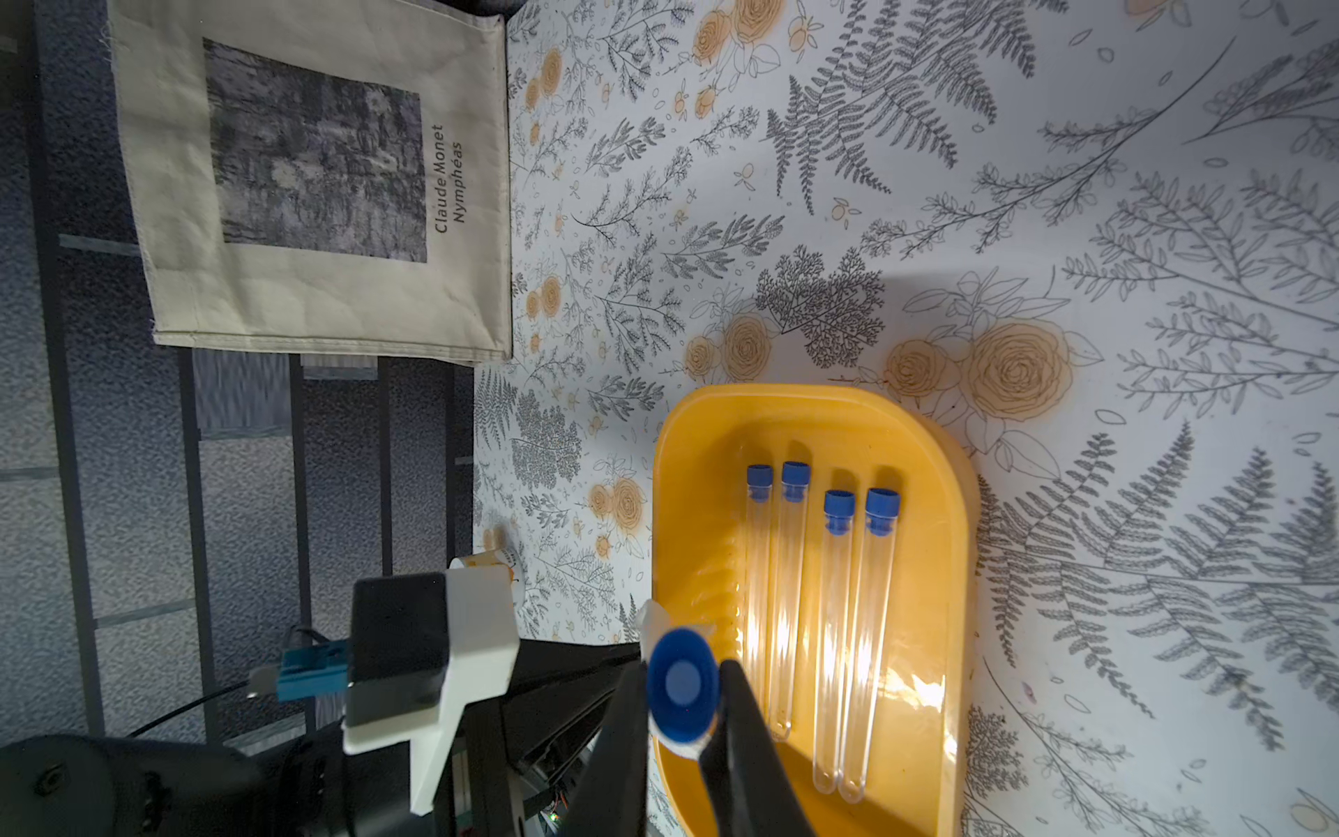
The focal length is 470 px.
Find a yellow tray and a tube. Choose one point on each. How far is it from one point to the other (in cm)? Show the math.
Yellow tray: at (839, 428), depth ≈ 25.6 cm
Tube: at (839, 503), depth ≈ 24.5 cm
Offset in the image plane ≈ 3.7 cm
Depth offset = 25.6 − 24.5 = 1.1 cm
Distance = √(offset in the image plane² + depth offset²) = √(3.7² + 1.1²) = 3.9 cm
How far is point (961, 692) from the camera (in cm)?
16.4
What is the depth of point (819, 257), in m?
0.266
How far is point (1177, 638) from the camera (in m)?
0.171
